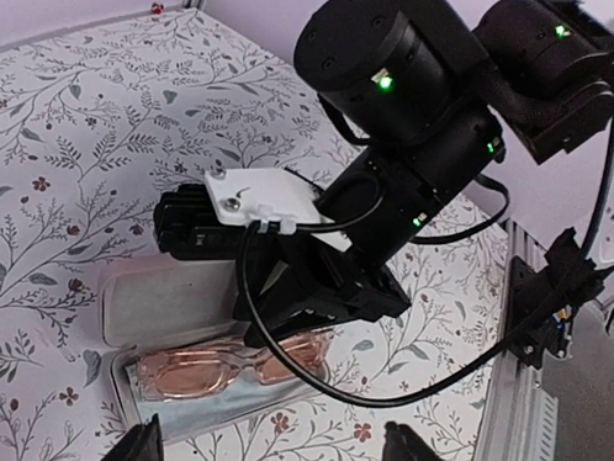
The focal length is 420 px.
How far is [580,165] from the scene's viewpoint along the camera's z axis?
610mm

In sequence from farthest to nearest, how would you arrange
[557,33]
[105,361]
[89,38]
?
[89,38], [105,361], [557,33]

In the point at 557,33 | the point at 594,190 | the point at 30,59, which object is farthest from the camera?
the point at 594,190

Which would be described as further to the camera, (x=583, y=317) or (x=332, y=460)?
(x=583, y=317)

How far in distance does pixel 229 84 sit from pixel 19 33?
0.32 meters

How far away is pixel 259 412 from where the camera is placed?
29.0 centimetres

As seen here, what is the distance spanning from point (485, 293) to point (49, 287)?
498 mm

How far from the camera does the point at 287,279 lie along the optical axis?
0.23m

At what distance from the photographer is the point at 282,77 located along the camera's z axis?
2.134ft

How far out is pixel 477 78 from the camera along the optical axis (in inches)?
6.88

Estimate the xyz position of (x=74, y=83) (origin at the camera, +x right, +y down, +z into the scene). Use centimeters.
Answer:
(-27.1, -17.6, 42.2)

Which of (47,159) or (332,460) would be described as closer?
(332,460)

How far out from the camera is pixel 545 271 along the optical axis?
20.06 inches

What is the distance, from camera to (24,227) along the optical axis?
0.29 meters

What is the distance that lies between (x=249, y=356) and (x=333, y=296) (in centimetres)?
10.1

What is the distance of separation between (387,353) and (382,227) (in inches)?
7.96

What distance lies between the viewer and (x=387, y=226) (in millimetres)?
223

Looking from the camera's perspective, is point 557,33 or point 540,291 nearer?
point 557,33

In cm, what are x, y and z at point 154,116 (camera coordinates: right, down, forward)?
(-17.3, -13.2, 44.7)

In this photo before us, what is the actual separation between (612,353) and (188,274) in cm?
75.6

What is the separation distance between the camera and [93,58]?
467mm

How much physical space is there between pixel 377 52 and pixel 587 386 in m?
0.61

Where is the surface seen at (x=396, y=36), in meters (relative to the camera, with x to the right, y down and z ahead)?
(0.035, -0.074, 0.148)
